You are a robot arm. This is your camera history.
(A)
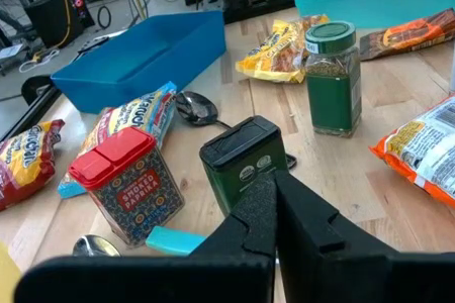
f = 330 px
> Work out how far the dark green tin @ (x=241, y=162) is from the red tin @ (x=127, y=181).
3.8in.
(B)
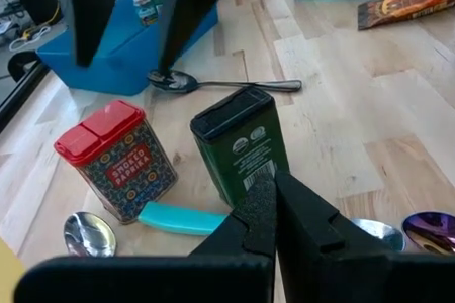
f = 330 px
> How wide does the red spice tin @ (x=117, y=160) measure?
2.5in.
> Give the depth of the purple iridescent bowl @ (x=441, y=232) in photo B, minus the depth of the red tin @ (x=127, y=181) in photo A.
-2.5in.
